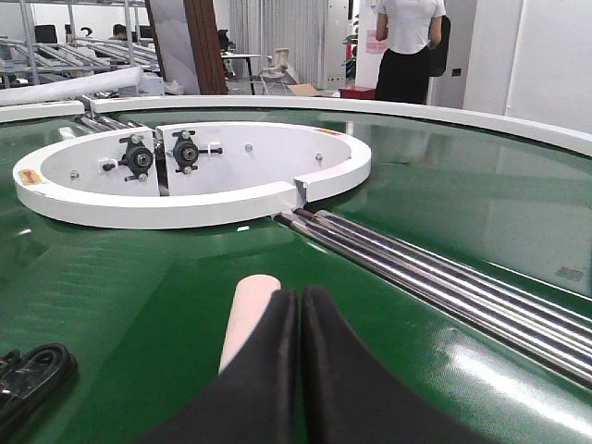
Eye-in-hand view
(1) Compare the depth of the spot at <561, 54> and the spot at <427, 191>; which is closer to the camera?
Solution: the spot at <427, 191>
(2) What's the distance from my viewpoint to the spot at <532, 38>? (in cm) A rough figure will do.
Solution: 303 centimeters
(3) Find the distance between the spot at <291, 278> and the camera. (in cm) A rough figure will do.
Solution: 50 centimeters
(4) how about the spot at <111, 315>, is it farther than 60 centimeters from the camera
Solution: no
(5) Give me the depth of the spot at <164, 160>. (in cm) A rough figure will do.
Solution: 109 centimeters
